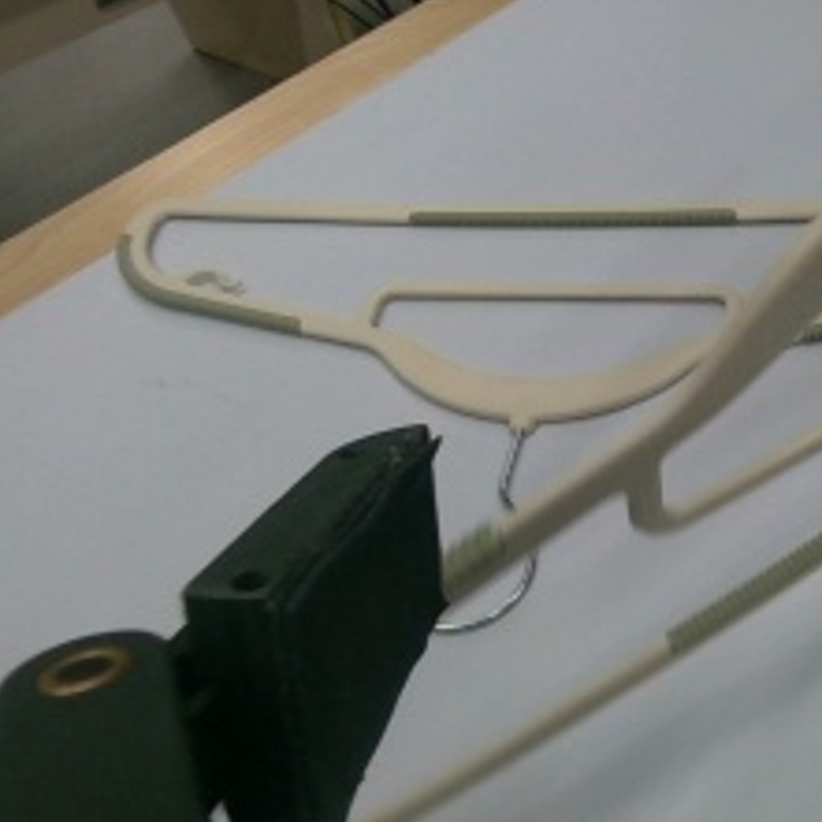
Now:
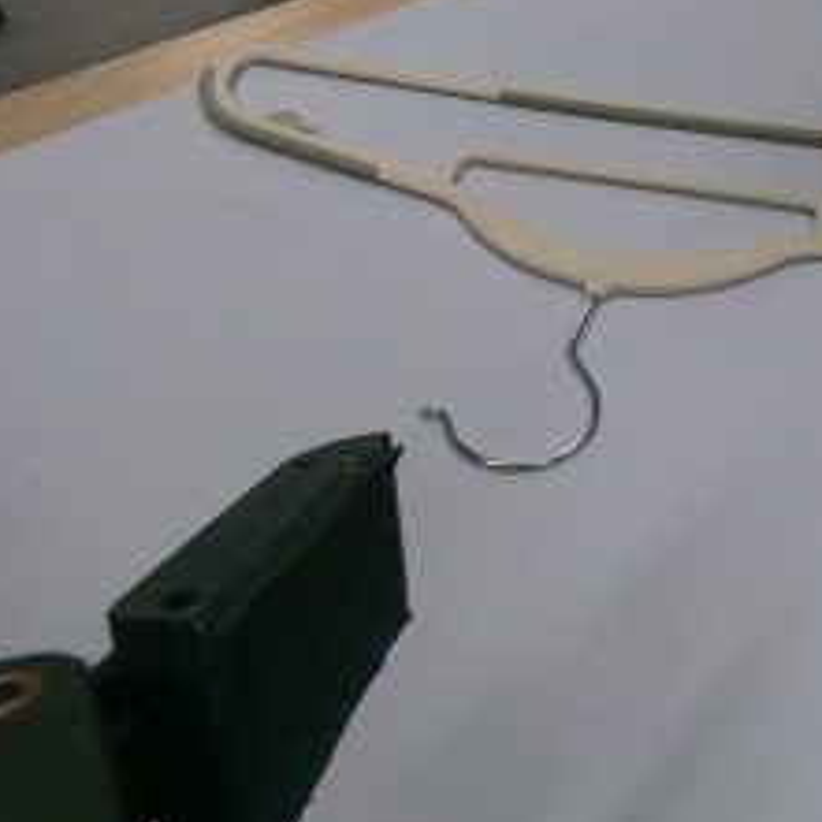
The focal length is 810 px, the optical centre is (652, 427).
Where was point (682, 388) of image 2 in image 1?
[612, 517]
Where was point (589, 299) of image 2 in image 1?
[516, 434]
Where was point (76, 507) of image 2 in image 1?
hidden
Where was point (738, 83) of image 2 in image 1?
[641, 167]
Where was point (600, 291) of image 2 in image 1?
[525, 424]
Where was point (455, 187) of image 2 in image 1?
[375, 330]
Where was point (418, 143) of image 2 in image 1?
[336, 284]
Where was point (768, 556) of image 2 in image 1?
[706, 685]
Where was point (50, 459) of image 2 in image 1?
hidden
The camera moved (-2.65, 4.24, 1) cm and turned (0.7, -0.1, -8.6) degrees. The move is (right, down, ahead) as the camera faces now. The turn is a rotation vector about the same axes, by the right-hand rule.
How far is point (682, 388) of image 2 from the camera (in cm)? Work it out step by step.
Same point in image 1: (612, 517)
Lens distortion: small
With the camera's turn undone = (612, 517) rotated by (-0.7, 0.1, 8.6) degrees = (600, 520)
Shift in y = 520 - 388 = 132 px
Pixels from centre = 520 - 427 = 93 px
Depth = (focal length * move down - pixels from centre * move ahead) / shift = (810 * 4.24 - 93 * 1) / 132 = (3434.4 - 93) / 132 = 3341.4 / 132 = 25.3 cm
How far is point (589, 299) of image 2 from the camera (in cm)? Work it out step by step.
Same point in image 1: (516, 434)
Lens distortion: small
With the camera's turn undone = (516, 434) rotated by (-0.7, 0.1, 8.6) degrees = (517, 424)
Shift in y = 424 - 299 = 125 px
Pixels from centre = 424 - 427 = -3 px
Depth = (focal length * move down - pixels from centre * move ahead) / shift = (810 * 4.24 - (-3) * 1) / 125 = (3434.4 - (-3)) / 125 = 3437.4 / 125 = 27.5 cm
